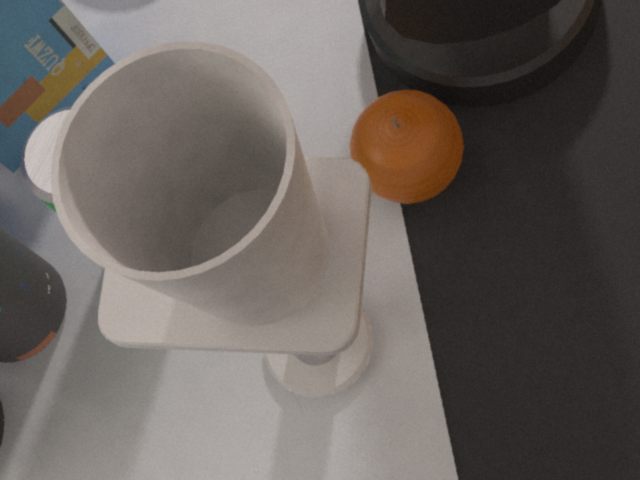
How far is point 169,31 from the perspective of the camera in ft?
2.698

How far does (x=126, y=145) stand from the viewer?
0.518 metres

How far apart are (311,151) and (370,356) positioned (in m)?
0.130

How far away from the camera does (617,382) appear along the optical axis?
0.692 metres

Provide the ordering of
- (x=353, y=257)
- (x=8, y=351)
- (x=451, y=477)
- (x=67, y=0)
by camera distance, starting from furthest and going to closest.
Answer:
1. (x=67, y=0)
2. (x=8, y=351)
3. (x=451, y=477)
4. (x=353, y=257)

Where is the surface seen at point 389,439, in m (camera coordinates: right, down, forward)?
(0.037, 0.106, 0.709)

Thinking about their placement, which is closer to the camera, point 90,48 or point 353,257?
point 353,257

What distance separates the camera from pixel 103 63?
2.647 ft

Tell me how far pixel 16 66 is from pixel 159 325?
24.2 centimetres

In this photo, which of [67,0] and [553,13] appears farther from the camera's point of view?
[67,0]

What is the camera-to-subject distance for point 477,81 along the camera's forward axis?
0.729m

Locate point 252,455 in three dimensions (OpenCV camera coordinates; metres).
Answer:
(-0.037, 0.117, 0.724)

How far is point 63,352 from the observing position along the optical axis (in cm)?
76.9

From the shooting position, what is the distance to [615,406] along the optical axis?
0.689 meters

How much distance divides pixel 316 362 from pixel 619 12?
0.265 meters

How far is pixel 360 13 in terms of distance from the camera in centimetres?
79.7

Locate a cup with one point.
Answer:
(193, 183)

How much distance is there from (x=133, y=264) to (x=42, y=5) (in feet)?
0.912
